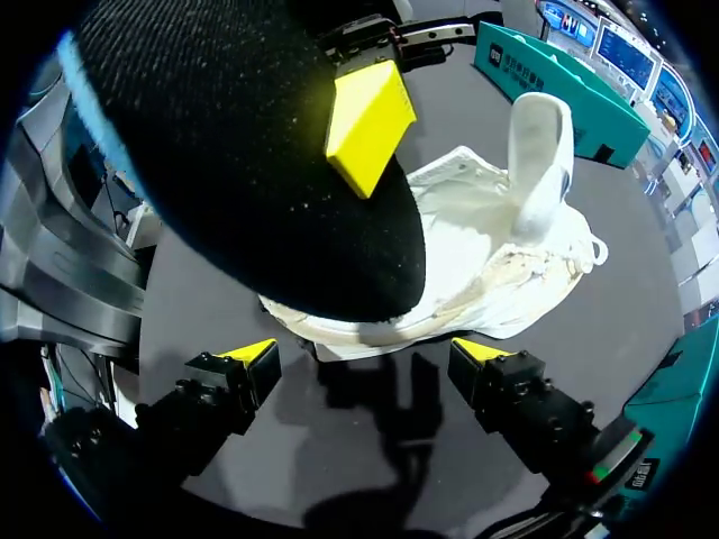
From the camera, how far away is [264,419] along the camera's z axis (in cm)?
16.0

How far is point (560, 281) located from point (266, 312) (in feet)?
0.823

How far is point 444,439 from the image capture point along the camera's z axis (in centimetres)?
14.4

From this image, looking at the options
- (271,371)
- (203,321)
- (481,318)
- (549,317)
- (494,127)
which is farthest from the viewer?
(494,127)

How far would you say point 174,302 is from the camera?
0.212 meters

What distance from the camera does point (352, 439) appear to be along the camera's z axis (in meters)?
0.151

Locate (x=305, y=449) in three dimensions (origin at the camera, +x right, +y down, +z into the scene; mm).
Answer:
(-50, 161, 148)

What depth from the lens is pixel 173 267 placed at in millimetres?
231

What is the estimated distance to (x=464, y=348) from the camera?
0.306ft

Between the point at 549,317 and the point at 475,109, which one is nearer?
the point at 549,317

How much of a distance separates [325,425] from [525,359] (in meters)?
0.162

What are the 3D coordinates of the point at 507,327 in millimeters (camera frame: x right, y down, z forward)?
(114, 55, 160)

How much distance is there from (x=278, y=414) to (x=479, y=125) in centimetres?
44.2

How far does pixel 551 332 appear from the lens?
16.9 centimetres

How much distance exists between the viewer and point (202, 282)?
0.220 meters

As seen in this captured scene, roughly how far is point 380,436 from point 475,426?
8.0 centimetres

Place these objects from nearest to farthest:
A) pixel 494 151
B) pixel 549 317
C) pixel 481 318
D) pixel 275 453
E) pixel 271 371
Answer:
pixel 271 371 < pixel 481 318 < pixel 275 453 < pixel 549 317 < pixel 494 151

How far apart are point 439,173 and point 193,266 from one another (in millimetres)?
271

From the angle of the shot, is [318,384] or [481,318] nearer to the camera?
[481,318]

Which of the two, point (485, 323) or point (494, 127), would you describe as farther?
point (494, 127)

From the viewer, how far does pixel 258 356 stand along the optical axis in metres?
0.085

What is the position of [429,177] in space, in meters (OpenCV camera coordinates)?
(0.036, -0.045, 0.124)

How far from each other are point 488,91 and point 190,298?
0.607 meters
